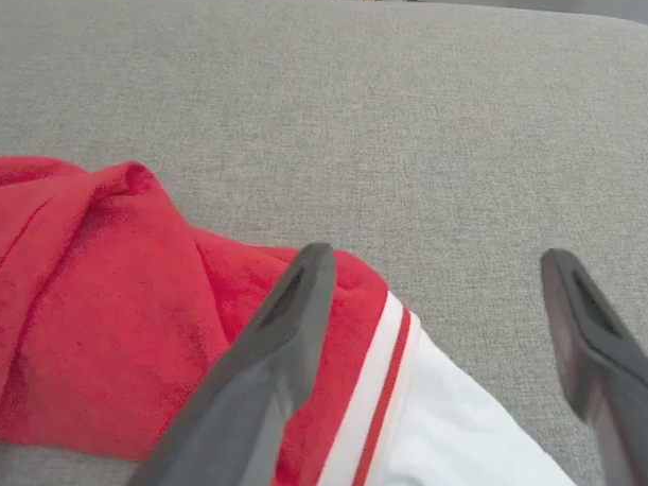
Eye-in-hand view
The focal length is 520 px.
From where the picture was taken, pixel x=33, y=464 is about 19.5 cm away.
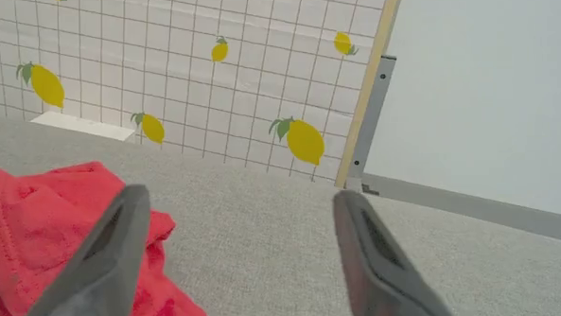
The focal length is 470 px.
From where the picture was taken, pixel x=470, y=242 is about 44.1 cm away.
